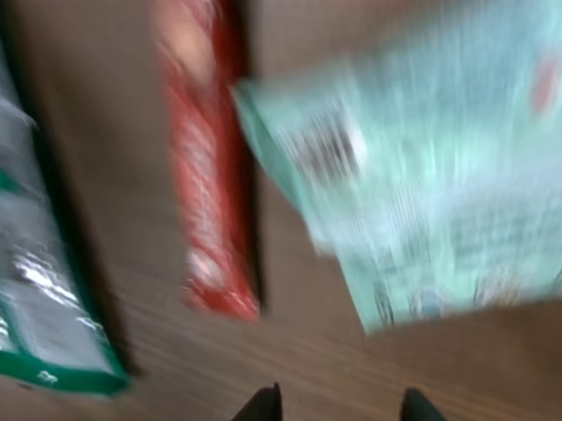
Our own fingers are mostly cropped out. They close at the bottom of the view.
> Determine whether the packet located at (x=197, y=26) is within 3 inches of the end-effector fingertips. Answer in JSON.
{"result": false}
